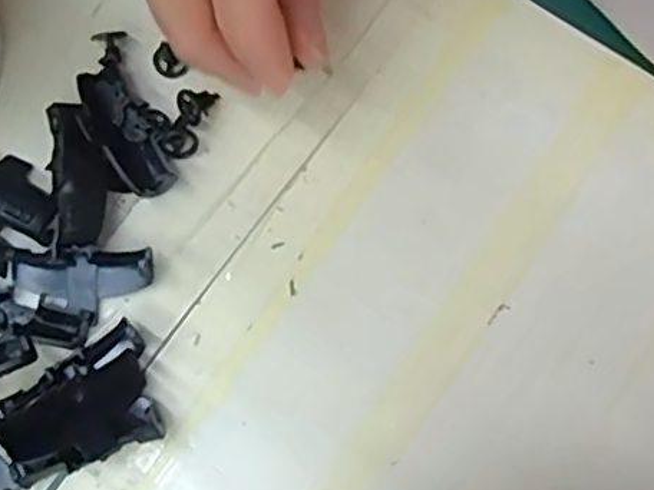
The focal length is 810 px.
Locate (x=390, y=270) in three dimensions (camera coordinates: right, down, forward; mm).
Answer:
(17, 7, 231)

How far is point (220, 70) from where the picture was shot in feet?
0.70

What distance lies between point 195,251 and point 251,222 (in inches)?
0.72

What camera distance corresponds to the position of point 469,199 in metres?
0.23

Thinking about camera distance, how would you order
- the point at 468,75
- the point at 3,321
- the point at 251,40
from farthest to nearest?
the point at 468,75 > the point at 3,321 > the point at 251,40

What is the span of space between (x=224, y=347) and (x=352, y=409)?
4.0 cm

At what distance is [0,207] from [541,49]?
0.16 meters

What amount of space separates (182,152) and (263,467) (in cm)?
9.4

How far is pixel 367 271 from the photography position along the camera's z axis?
231 millimetres

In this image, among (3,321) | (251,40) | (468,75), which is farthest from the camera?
(468,75)

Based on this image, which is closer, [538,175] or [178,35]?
[178,35]

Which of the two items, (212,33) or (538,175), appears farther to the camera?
(538,175)

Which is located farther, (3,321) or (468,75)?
(468,75)

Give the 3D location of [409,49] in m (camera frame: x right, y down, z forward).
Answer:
(0.024, -0.057, 0.249)

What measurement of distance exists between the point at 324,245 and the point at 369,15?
73 millimetres

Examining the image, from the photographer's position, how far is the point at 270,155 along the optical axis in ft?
0.79

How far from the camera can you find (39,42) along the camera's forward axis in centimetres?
24.8

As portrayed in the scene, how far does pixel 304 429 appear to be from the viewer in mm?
220

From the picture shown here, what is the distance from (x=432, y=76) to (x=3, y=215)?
0.13 m

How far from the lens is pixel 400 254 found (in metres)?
0.23

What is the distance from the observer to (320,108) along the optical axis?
0.24 meters

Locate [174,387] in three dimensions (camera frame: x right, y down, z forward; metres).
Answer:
(-0.043, 0.040, 0.223)

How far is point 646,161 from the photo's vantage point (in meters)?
0.24
